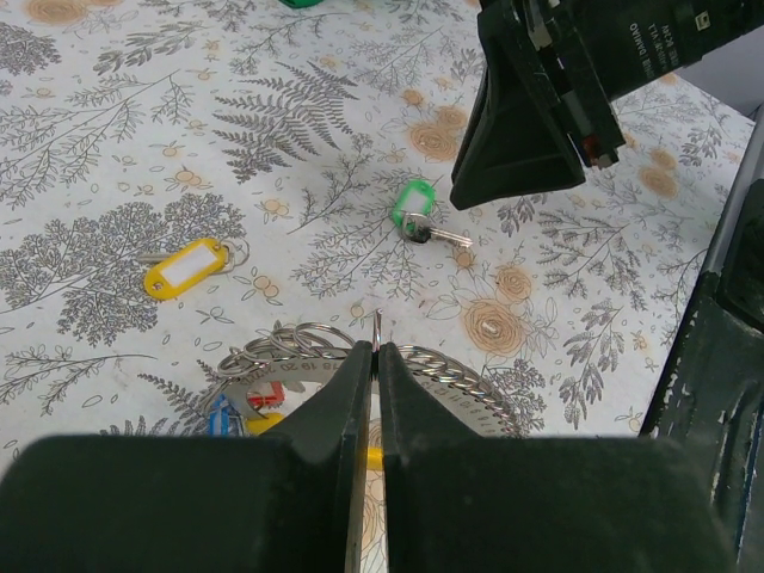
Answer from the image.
Question: If I drag the green-tagged key @ (418, 197) straight away from the yellow tag @ (168, 279), which way does it move in the image, left or right?
A) right
B) left
Answer: A

Question: To check whether a tray fits between them, you run a ruler from the yellow tag @ (168, 279) toward the green-tagged key @ (418, 197). Which way in the picture does it point, right or left?
A) right
B) left
Answer: A

